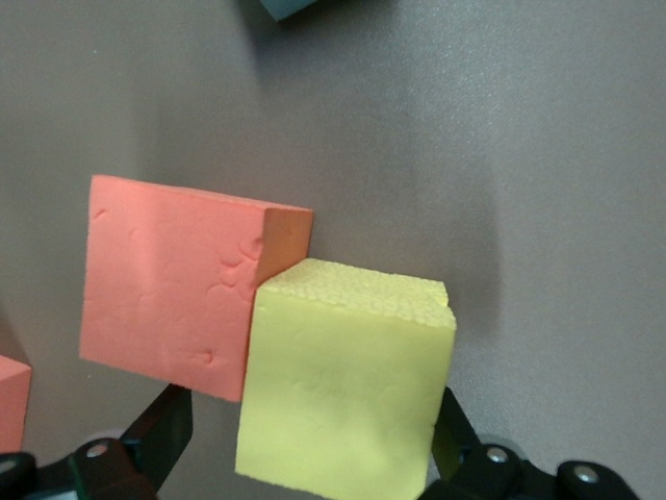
(1) What is the depth value of the yellow block at <343, 391>, in cm? Digits only.
Solution: 11.8
(2) need to line up on the yellow block at <343, 391>, how much each way
Give it in cm. Digits only. Positive means right and up.
Solution: 1.3, 2.6
(3) I need the distance between the fingertips and the orange-red block at <183, 297>. Give it in cm. Digits only.
Solution: 7.3
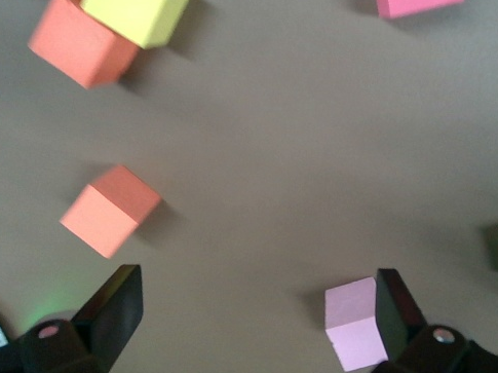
(4) What is the depth value of the orange block at <110, 210>, in cm? Digits only.
Solution: 39.6
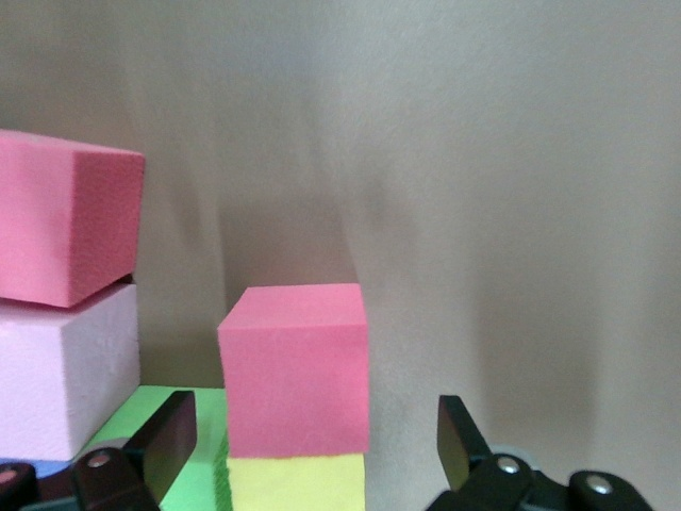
(5) What is the depth value of the red block at <297, 366>, in cm? Digits only.
Solution: 16.6
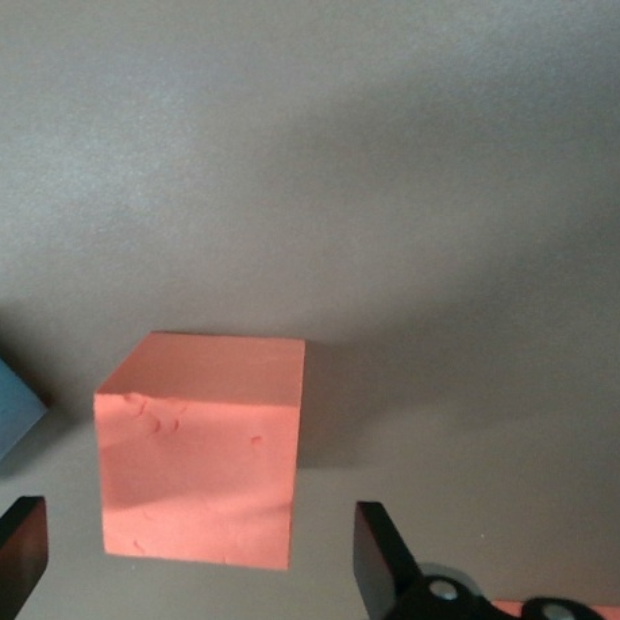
(6) What is the depth value of the orange-red block, in cm? Digits only.
Solution: 15.8
